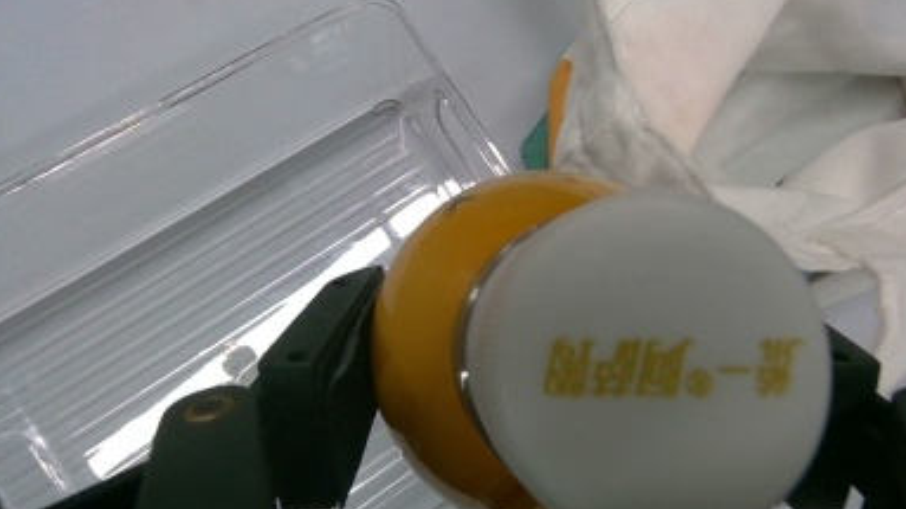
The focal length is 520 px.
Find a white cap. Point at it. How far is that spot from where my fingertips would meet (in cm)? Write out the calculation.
Where the fingertips would meet: at (533, 304), depth: about 11.4 cm
White cap: at (646, 358), depth: about 5.0 cm
Forward = object depth - fingertip depth = 5.0 - 11.4 = -6.4 cm
Right of the fingertips: about 0.6 cm
Down from the fingertips: about 0.1 cm
Total distance = sqrt(forward^2 + right^2 + down^2) = sqrt((-6.4)^2 + 0.6^2 + 0.1^2) = 6.4 cm
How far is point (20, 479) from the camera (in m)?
0.21
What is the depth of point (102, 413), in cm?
21.9
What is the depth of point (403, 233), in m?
0.24
